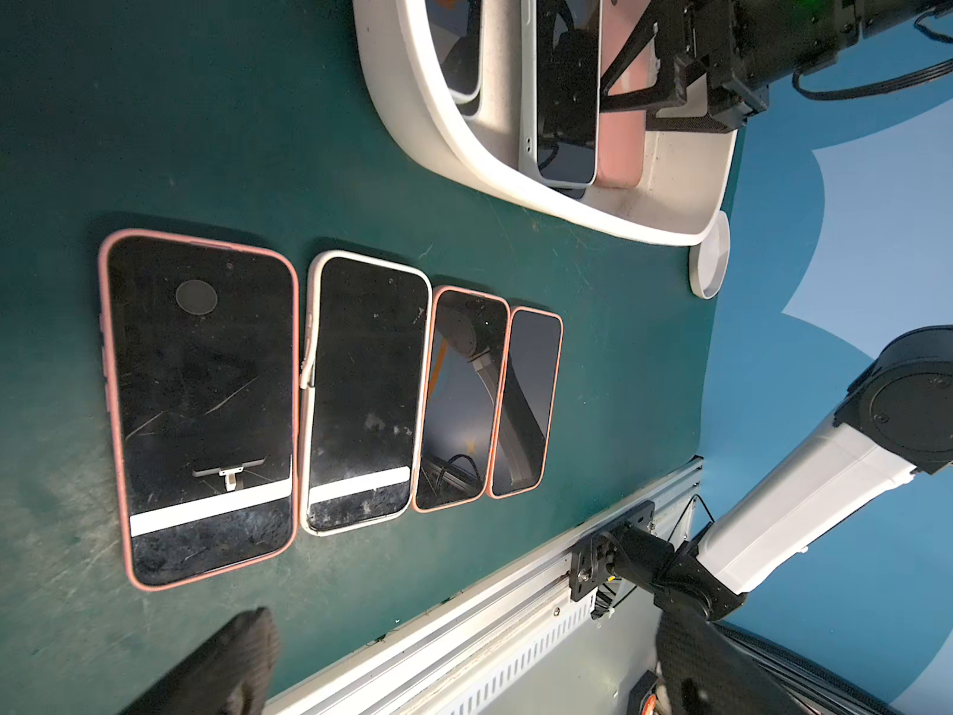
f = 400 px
[request] How much do the fingers need to go left or right to get in line with the pink phone at (620, 148)?
[reply] Close to 5 inches to the right.
[request] What's the distance to the cream-white storage box at (430, 123) from the camera position?
[reply] 7 inches from the camera.
[request] vertical gripper-frame offset to the pink phone at (620, 148)?
[reply] Target offset 4 inches up.
[request] need to line up on the cream-white storage box at (430, 123), how much each way
[reply] Move 1 inch to the left and 4 inches up to align with the cream-white storage box at (430, 123).
[request] What forward distance along the tool axis separates the fingertips from the pink phone at (620, 148)?
[reply] Around 14 inches to go.
